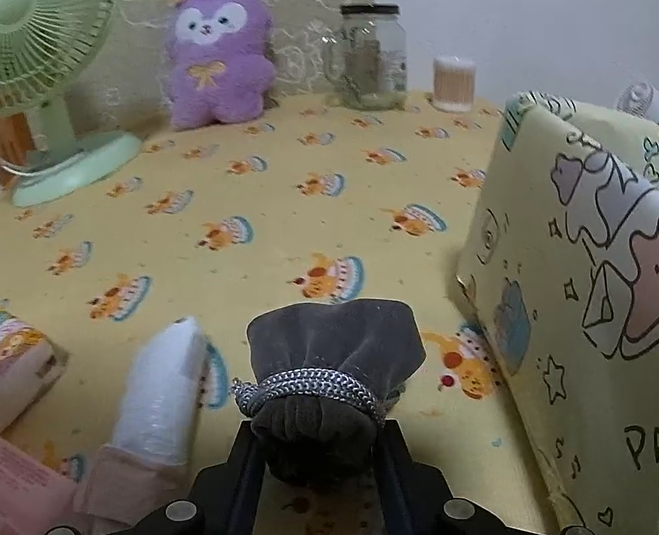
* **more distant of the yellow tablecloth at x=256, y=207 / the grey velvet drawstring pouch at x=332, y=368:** yellow tablecloth
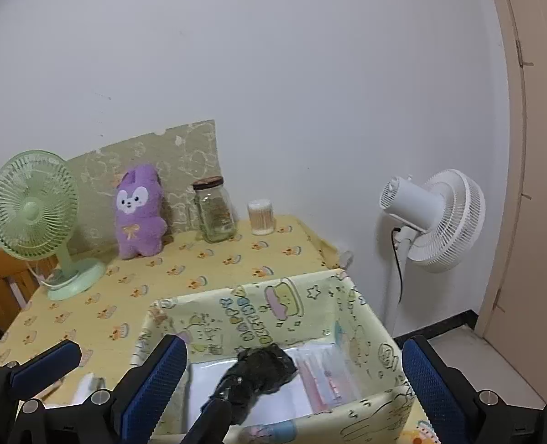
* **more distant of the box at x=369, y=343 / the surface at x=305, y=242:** surface at x=305, y=242
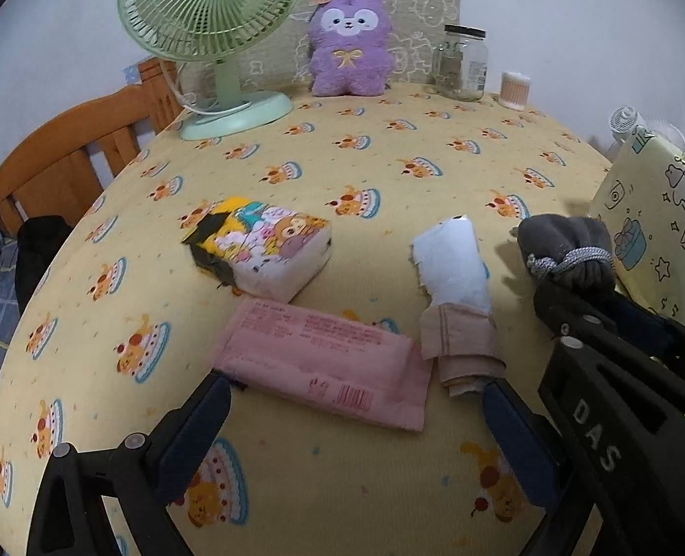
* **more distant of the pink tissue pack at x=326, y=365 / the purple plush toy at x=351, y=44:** purple plush toy
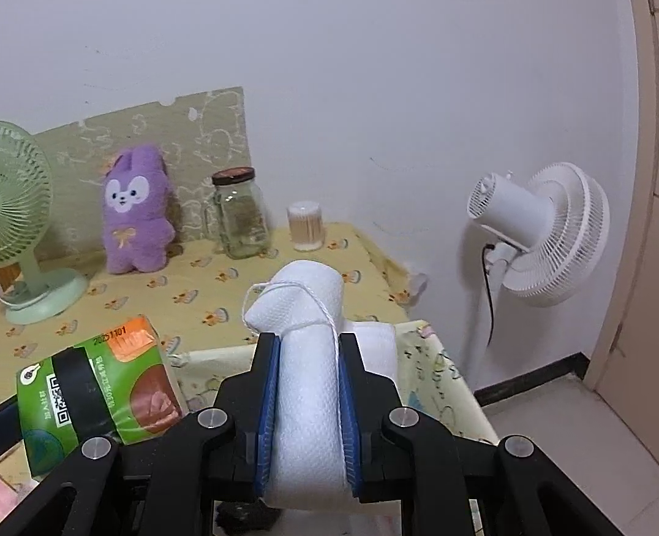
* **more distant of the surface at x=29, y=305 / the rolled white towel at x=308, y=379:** surface at x=29, y=305
